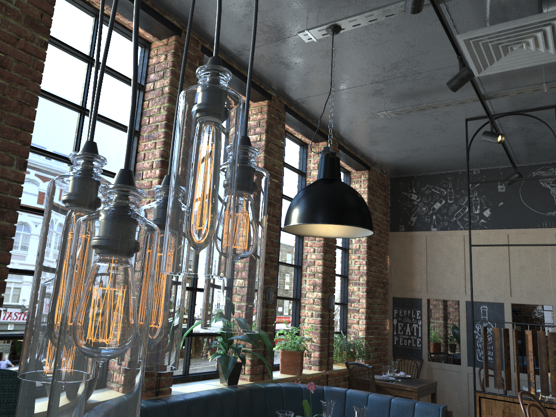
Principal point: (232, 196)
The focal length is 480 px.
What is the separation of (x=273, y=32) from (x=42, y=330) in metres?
3.26

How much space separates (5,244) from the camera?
2.25m

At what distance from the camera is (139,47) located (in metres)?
3.43

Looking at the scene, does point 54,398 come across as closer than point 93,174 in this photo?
Yes

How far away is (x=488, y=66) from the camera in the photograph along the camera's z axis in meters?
2.80

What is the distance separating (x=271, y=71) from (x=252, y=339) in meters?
2.15

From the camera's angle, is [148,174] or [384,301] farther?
[384,301]

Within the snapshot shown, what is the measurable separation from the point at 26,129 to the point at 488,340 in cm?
560

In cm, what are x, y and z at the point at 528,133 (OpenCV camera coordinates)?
(302, -64, 489)

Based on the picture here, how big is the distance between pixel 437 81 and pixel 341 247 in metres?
2.56

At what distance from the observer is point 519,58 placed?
2.70m

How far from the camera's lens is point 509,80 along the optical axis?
3.86 m

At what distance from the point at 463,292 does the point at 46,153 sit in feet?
17.2

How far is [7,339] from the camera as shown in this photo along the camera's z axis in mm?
2489

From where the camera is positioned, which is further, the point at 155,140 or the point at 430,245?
the point at 430,245

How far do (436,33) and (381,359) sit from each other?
14.0ft

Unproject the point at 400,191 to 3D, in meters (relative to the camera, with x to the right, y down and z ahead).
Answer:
(2.35, -0.06, 6.69)

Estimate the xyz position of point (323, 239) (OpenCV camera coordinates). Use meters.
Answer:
(0.95, 0.45, 4.99)

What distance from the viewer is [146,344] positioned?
0.43 m

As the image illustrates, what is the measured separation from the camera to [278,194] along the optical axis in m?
4.30

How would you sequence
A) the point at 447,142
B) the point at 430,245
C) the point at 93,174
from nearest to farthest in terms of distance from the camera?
the point at 93,174 < the point at 447,142 < the point at 430,245

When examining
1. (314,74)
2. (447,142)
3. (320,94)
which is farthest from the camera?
(447,142)

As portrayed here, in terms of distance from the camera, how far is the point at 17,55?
93.0 inches
